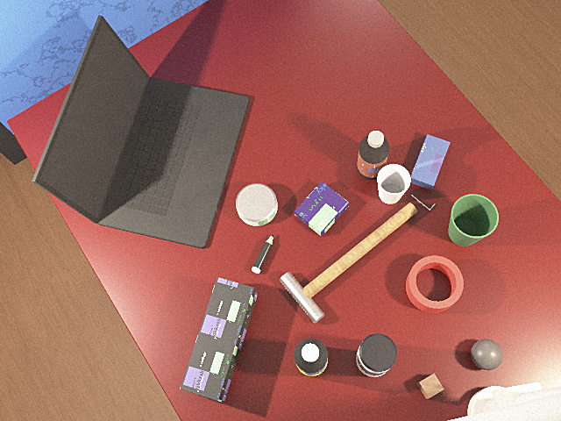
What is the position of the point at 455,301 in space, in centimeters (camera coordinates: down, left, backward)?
(17.1, -32.9, -117.9)

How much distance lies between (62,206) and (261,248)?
0.45 meters

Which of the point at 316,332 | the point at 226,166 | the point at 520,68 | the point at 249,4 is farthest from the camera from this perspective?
the point at 520,68

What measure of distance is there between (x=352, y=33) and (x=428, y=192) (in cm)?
41.8

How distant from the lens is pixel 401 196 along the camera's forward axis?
126.6 centimetres

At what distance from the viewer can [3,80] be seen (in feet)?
4.34

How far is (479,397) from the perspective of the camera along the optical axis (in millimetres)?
1132

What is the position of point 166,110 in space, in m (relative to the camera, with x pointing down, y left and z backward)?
(-0.221, 0.252, -1.393)

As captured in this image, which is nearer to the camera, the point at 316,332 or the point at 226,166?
the point at 316,332

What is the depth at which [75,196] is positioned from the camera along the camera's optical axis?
123.5 cm

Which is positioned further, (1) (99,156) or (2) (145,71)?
(2) (145,71)

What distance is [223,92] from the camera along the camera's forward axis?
4.593 feet

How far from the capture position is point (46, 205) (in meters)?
2.38

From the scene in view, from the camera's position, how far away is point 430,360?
3.915ft

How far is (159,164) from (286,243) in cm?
32.5

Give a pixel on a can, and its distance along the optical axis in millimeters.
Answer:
(256, 204), 1283 millimeters

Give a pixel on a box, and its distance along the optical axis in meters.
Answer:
(219,339), 1.163 meters

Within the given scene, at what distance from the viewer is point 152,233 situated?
1.30 m

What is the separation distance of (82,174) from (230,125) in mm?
332
